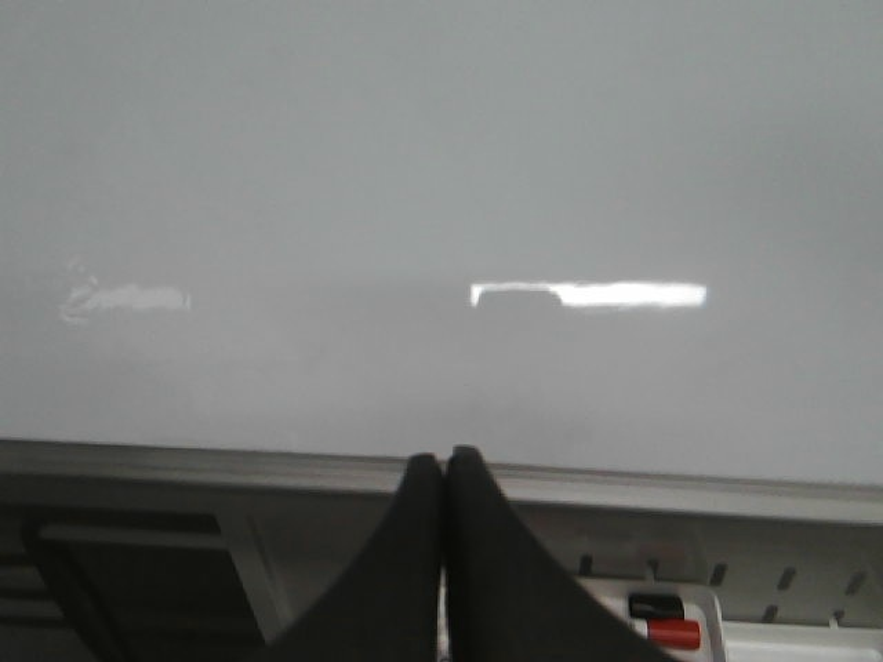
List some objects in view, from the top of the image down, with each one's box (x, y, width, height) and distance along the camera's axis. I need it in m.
white plastic tray: [578, 578, 149, 84], 0.423 m
red marker: [632, 619, 69, 31], 0.410 m

